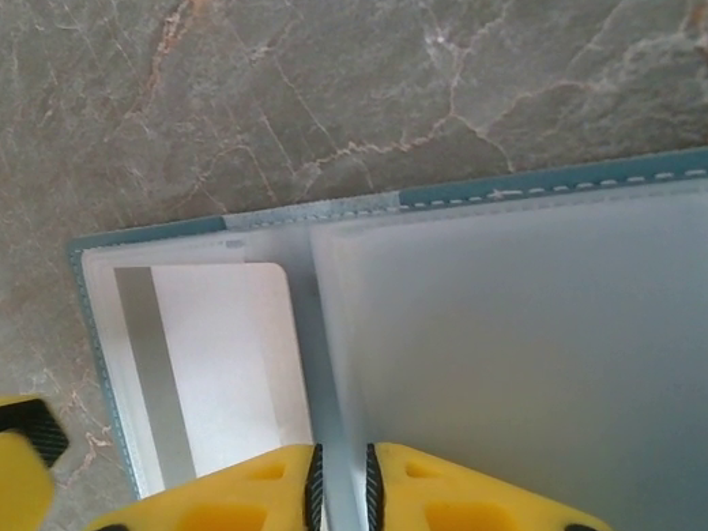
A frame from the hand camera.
straight-line distance the plastic sleeves at (528, 353) to the spot at pixel (459, 297) (cm) = 1.3
farther object (the spot at pixel (262, 131) | the spot at pixel (505, 61)) = spot at pixel (262, 131)
direct distance the spot at pixel (409, 221)–the spot at pixel (385, 189) (cm) = 1.1
the plastic sleeves at (528, 353) distance to camera (cm) = 7.6
